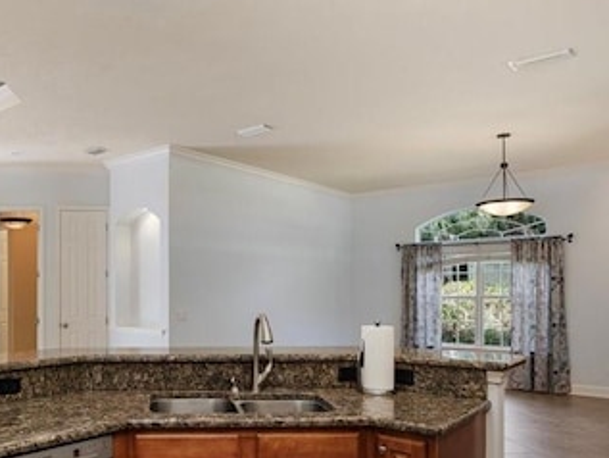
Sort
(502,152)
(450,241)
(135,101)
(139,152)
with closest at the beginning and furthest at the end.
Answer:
(135,101), (139,152), (502,152), (450,241)

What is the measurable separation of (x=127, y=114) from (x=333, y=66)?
70.8 inches

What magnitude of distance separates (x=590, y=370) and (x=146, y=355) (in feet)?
22.7

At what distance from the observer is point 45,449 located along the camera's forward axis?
1609 mm

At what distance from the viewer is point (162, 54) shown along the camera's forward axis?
140 inches

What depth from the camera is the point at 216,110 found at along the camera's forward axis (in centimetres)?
475

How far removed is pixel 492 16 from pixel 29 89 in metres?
3.08

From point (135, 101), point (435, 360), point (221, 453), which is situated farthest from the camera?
point (135, 101)

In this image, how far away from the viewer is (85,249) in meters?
6.23

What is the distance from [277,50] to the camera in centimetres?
368

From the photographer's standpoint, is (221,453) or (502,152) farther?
(502,152)

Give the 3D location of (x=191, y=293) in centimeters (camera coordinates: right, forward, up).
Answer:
(-125, 589, -70)

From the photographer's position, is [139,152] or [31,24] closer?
[31,24]

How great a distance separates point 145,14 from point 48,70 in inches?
42.5

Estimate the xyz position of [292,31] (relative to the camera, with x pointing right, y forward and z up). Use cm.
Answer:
(-11, 343, 114)

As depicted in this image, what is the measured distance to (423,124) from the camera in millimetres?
5637

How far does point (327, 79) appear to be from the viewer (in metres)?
4.28

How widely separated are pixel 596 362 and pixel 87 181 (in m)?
6.79

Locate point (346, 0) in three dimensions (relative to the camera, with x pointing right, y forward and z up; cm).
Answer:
(18, 314, 117)

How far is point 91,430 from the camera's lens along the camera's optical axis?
69.8 inches

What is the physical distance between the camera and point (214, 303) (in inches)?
244

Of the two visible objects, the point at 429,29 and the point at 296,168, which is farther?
the point at 296,168

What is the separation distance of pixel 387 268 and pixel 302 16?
6280mm
